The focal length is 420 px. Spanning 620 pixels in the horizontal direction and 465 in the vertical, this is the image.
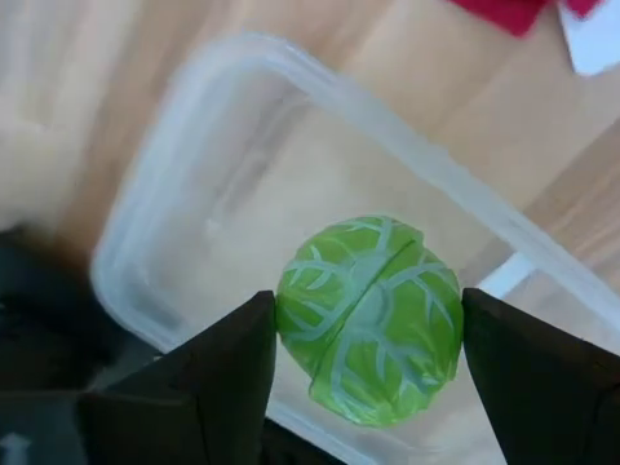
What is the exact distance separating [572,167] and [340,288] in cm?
11.1

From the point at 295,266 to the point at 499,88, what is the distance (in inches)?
3.87

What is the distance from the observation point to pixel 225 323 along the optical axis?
0.279 feet

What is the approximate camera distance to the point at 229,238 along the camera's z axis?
19.8cm

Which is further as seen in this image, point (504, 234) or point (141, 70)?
point (141, 70)

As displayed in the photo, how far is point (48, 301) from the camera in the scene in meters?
0.210

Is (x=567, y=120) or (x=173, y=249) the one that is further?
(x=173, y=249)

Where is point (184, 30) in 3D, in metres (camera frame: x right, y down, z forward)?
(-0.046, -0.075, 0.157)

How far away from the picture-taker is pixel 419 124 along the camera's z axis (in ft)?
0.507

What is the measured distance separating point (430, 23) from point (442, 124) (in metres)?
0.034

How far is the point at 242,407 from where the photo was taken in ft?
0.253

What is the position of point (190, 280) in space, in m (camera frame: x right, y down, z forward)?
(-0.061, 0.025, 0.215)

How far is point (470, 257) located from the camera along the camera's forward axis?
17.7cm

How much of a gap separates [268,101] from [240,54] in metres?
0.056

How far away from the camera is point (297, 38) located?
0.491 ft

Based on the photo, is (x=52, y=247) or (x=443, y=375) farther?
(x=52, y=247)

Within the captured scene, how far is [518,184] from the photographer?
157 mm

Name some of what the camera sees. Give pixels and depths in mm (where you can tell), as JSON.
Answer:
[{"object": "clear tupperware", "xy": [190, 168]}, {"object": "green toy cabbage", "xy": [371, 339], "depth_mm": 93}]
